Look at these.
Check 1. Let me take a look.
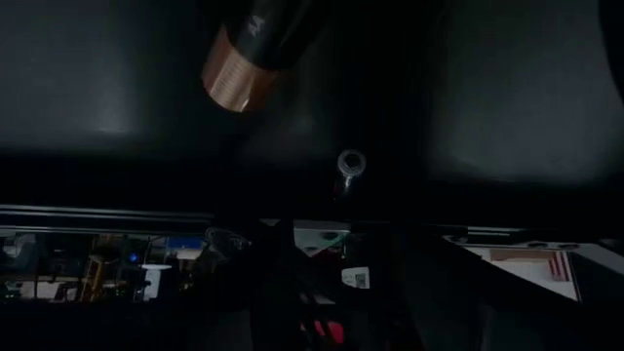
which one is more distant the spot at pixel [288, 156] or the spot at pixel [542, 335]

The spot at pixel [288, 156].

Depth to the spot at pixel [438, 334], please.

7.6 centimeters.

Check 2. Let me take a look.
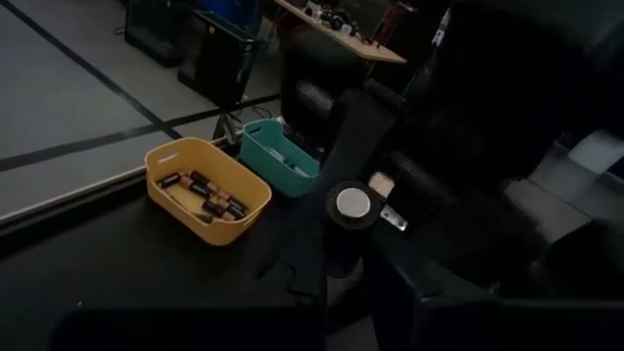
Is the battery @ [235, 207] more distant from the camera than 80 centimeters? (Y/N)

N.

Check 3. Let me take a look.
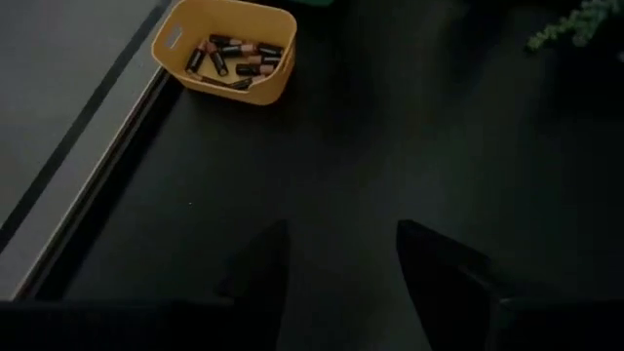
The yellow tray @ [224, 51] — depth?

40.0 centimeters.

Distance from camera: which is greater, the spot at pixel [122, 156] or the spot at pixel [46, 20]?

The spot at pixel [46, 20].

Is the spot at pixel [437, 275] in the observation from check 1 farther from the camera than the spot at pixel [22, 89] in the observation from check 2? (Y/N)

N.

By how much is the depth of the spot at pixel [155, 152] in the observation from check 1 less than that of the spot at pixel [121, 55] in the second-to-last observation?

226.8 centimeters.

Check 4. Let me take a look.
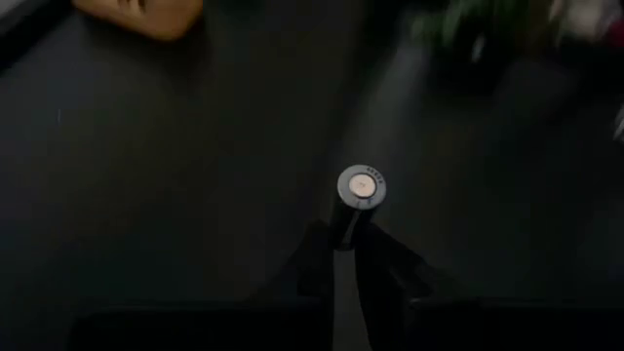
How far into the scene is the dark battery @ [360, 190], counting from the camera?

8.4 centimeters.

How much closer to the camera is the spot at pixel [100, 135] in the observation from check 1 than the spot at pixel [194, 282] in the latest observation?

14.4 centimeters.

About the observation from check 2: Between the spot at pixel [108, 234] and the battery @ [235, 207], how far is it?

15.4 centimeters.

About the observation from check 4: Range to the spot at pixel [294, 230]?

29.4 centimeters.

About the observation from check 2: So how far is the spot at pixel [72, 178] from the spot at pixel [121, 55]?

144.4 centimeters.

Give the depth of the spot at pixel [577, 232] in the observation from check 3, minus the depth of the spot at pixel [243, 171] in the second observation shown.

-14.9 centimeters.

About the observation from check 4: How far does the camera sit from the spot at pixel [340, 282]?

28.0 centimeters.

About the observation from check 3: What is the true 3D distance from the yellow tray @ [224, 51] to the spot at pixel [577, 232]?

43.6 centimeters.

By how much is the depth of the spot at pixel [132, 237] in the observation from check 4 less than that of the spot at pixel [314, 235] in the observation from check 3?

5.2 centimeters.

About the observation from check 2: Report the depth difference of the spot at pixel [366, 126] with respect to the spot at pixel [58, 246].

-19.2 centimeters.

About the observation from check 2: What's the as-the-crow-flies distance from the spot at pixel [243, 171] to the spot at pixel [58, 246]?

22.2 centimeters.

